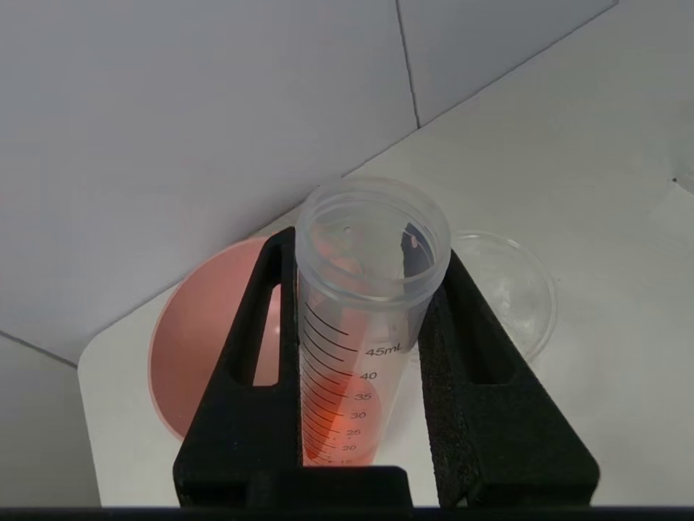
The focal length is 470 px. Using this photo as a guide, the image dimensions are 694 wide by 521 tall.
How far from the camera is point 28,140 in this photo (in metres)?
0.272

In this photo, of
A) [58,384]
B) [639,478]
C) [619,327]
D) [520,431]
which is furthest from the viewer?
[58,384]

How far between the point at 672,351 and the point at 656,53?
0.273 m

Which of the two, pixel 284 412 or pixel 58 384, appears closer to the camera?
pixel 284 412

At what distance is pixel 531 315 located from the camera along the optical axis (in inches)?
13.42

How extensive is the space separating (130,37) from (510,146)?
31.2 centimetres

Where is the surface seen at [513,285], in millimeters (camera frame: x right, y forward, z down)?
(123, 355, 18)

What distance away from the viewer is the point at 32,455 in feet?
1.664

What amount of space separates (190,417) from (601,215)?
1.085 feet

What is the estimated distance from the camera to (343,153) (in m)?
0.424

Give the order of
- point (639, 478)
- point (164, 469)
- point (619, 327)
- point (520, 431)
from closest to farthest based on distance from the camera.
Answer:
point (520, 431) < point (639, 478) < point (619, 327) < point (164, 469)

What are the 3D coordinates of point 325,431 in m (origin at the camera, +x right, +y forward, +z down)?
(-0.006, 0.131, 0.048)

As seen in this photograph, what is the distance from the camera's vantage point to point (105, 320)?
41.5cm

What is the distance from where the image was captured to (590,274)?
345mm

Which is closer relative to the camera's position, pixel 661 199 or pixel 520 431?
pixel 520 431

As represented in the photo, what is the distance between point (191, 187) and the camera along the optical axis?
1.185 feet

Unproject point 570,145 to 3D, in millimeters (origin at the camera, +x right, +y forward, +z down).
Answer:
(186, 402, -97)

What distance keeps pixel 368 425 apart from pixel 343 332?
43 millimetres

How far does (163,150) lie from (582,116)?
0.348m

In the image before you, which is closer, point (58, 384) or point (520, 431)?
point (520, 431)

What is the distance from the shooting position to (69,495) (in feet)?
2.017

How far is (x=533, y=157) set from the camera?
0.406 m

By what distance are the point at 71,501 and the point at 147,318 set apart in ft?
1.361
